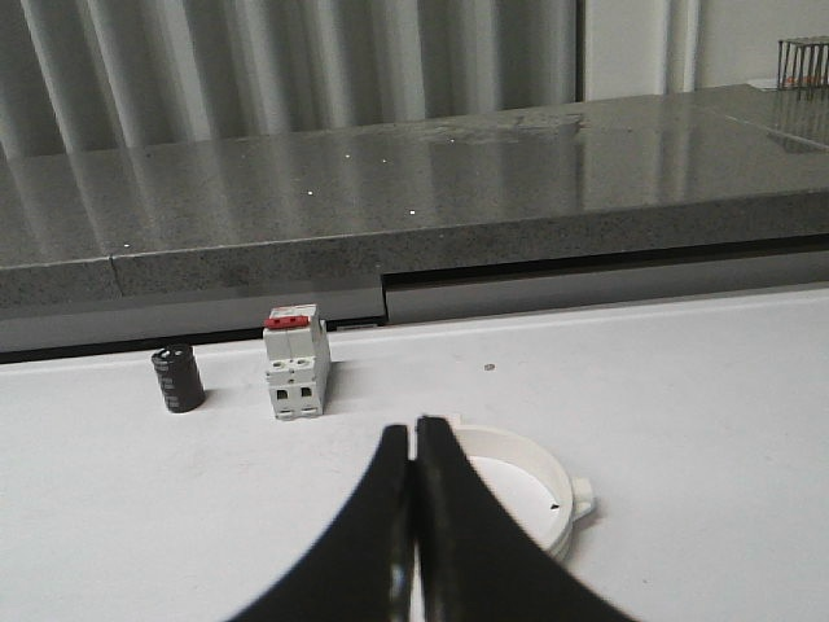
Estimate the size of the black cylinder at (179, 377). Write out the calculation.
Actual size: about 5.2 cm
Edges: (169, 346), (189, 409)
Apparent size = sqrt((189 - 169)^2 + (409 - 346)^2) = 66 px
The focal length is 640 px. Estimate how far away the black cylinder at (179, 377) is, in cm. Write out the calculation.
Distance from the camera = focal length * actual size / apparent size = 640 * 5.2 / 66 = 50.4 cm
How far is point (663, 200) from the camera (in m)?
0.550
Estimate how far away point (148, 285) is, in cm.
55.8
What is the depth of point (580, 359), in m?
0.513
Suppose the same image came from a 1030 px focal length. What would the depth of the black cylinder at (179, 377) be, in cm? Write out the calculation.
Distance from the camera = focal length * actual size / apparent size = 1030 * 5.2 / 66 = 81.2 cm
